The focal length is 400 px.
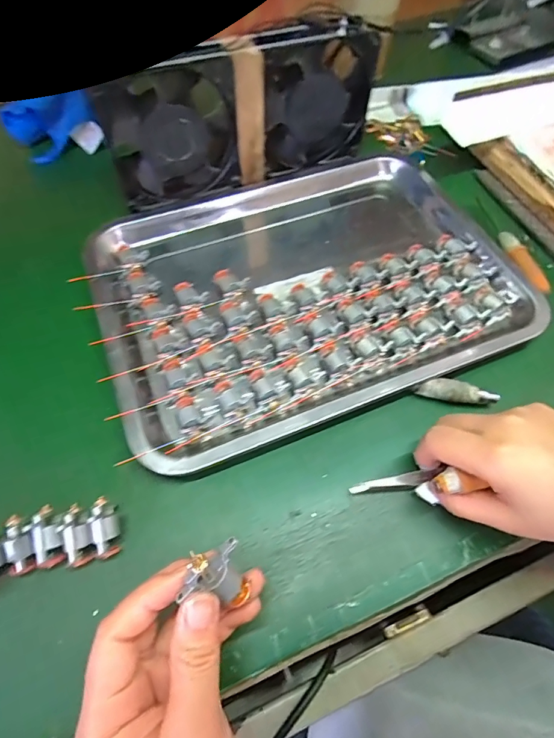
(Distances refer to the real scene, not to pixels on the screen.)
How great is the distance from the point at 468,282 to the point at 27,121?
1.619 feet

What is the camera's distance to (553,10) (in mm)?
618

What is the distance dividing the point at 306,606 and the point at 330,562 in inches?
1.15

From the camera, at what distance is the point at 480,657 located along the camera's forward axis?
1.126 feet

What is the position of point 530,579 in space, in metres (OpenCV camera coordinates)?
(0.177, 0.148, 0.283)

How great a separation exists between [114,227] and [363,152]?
0.948 feet

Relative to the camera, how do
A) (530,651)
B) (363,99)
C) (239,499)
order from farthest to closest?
(363,99) > (530,651) > (239,499)

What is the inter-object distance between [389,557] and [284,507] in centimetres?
7.4

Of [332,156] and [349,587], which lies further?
[332,156]

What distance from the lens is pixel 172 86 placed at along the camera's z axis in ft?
1.11

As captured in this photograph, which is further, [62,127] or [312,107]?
[62,127]

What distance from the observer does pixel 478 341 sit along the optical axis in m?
0.34

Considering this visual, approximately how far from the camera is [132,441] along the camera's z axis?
27.7 cm

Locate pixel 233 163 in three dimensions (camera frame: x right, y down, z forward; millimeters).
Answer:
(-44, -210, 411)

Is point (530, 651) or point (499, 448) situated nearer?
point (499, 448)

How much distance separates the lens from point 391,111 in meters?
0.50

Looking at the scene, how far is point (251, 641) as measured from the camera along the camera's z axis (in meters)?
0.23

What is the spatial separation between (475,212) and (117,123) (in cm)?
34.2

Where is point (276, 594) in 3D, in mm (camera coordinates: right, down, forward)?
(-1, 138, 247)

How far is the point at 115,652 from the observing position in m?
0.17

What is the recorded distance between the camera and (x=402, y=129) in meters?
0.47

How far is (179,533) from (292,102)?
39.3cm

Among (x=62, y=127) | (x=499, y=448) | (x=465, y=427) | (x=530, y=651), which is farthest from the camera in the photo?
(x=62, y=127)
